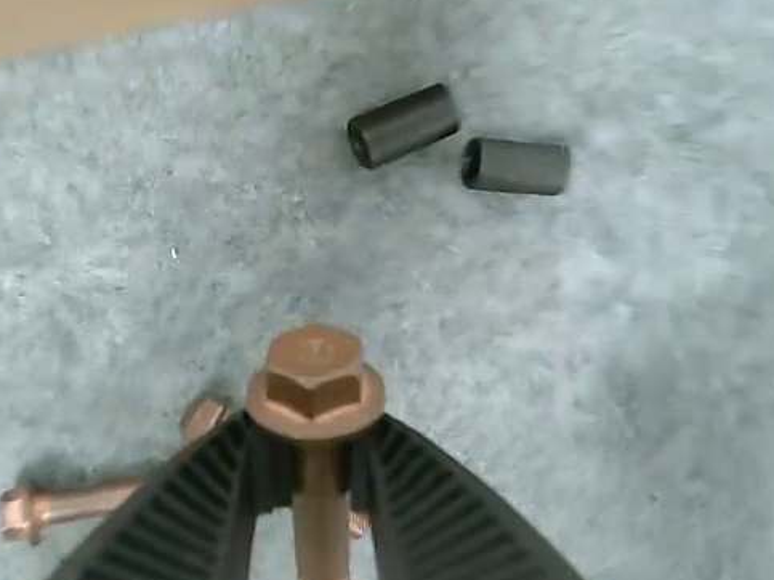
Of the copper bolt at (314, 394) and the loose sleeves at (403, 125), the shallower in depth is the copper bolt.
